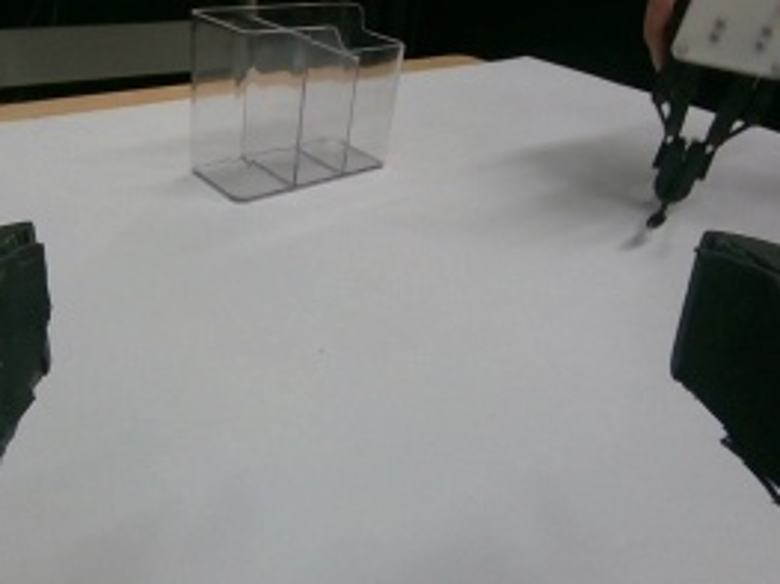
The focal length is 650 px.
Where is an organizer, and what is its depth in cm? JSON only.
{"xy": [292, 72], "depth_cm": 36.8}
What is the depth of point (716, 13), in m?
0.340
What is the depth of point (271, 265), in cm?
33.2
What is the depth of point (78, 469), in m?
0.210
